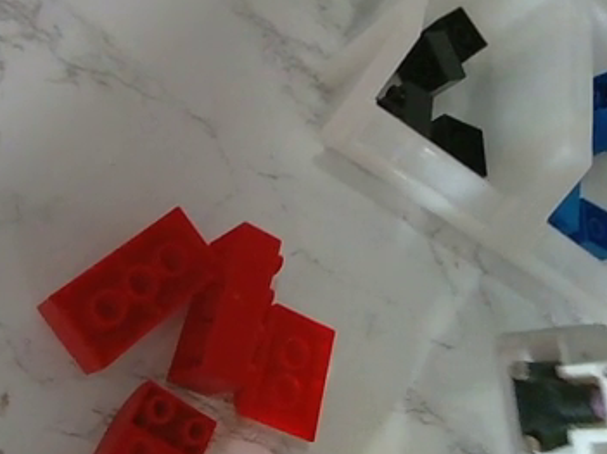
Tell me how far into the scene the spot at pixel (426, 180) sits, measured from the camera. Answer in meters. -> Around 0.344 meters.
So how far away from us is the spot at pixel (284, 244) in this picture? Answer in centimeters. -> It's 32.6 centimeters away.
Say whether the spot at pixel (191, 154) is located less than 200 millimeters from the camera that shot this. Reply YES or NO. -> NO
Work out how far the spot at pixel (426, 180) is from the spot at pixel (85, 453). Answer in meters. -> Just about 0.200 meters.
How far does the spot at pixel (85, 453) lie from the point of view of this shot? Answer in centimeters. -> 24.8 centimeters or so.
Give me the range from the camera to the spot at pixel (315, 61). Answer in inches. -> Its depth is about 14.9 inches.
